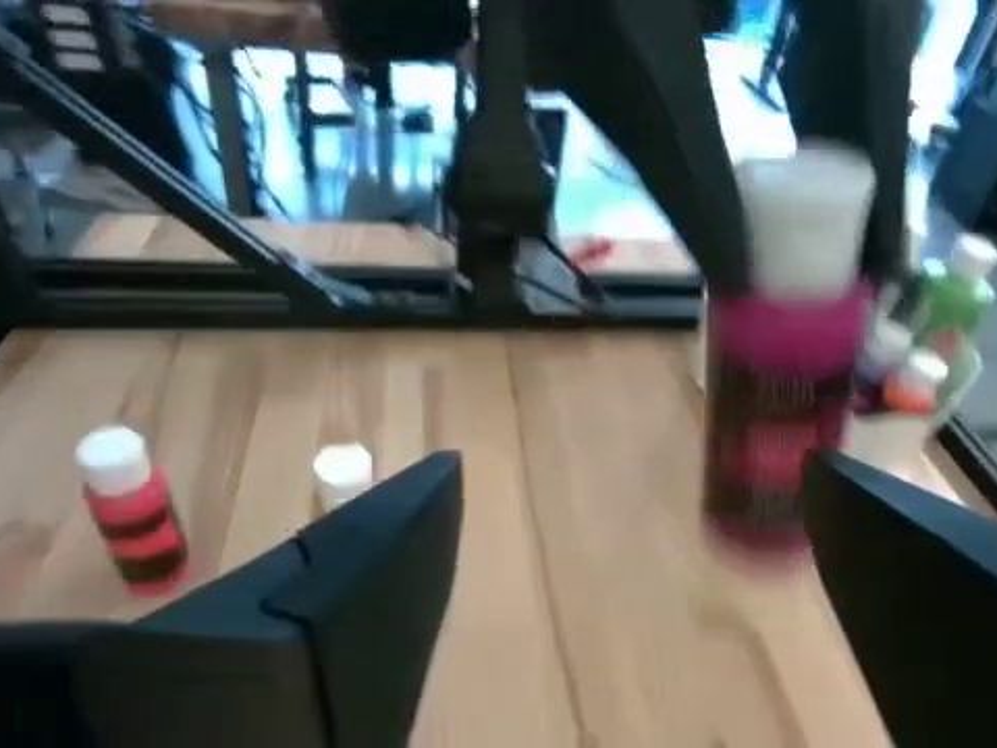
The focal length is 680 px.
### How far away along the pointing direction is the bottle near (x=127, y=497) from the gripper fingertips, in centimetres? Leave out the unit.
18.1

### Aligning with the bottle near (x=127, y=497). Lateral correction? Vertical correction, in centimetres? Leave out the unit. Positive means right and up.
[-22.9, -11.5]

